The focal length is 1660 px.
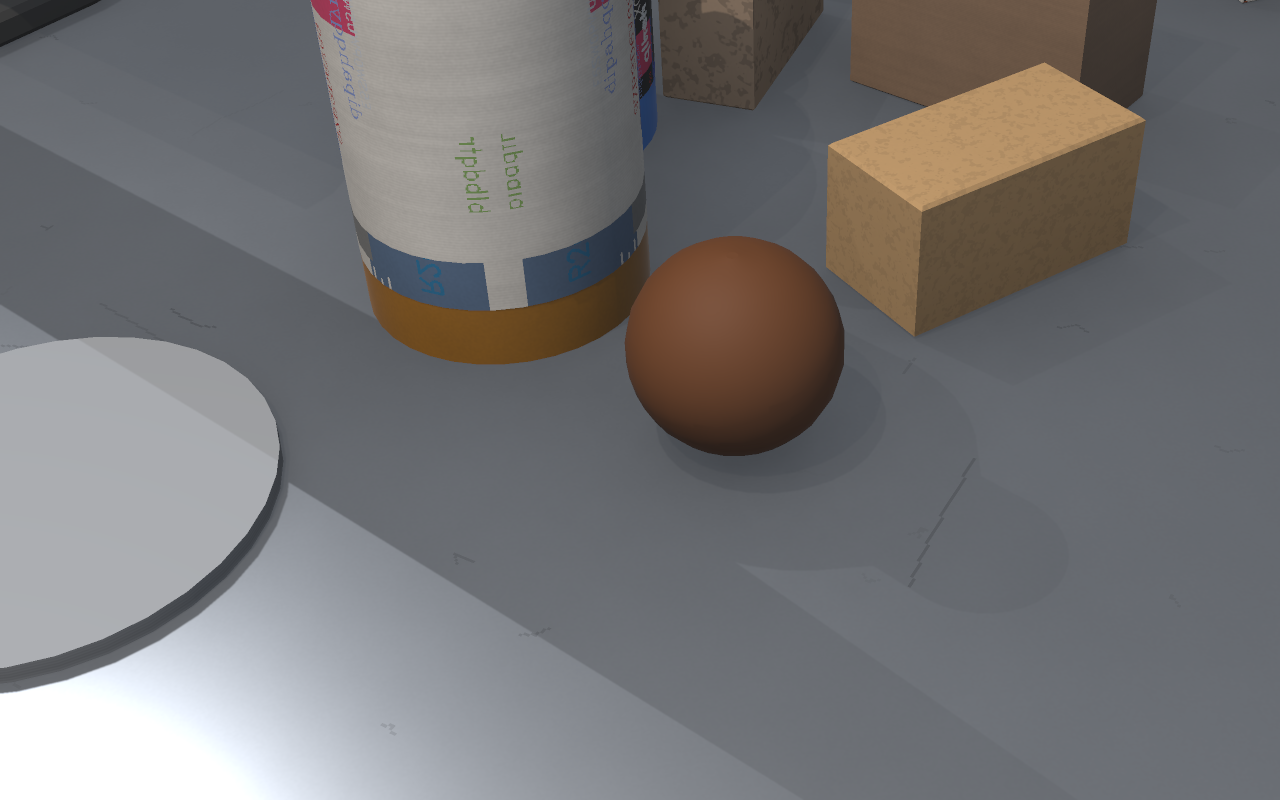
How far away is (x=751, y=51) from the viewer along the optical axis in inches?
17.17

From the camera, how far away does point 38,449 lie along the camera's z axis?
1.143 feet

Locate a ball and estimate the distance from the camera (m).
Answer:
(734,346), 0.311 m

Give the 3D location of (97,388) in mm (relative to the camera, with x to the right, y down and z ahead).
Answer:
(-119, -3, 363)

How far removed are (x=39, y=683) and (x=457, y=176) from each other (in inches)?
4.96

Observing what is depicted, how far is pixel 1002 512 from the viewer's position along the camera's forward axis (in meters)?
0.323

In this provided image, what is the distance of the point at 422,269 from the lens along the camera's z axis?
35.6cm

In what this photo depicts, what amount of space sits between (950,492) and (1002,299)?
0.067 meters

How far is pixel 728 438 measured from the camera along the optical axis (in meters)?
0.321

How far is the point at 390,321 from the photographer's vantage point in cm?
37.5

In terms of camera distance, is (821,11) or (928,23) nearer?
(928,23)

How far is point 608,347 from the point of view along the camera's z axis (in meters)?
0.371

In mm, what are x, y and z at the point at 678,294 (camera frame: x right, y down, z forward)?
(7, -20, 317)

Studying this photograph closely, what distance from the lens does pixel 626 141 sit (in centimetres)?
35.5

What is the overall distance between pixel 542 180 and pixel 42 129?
7.58 inches

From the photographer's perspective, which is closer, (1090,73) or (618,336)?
(618,336)

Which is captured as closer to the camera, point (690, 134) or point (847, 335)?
point (847, 335)

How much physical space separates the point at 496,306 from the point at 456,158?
37mm
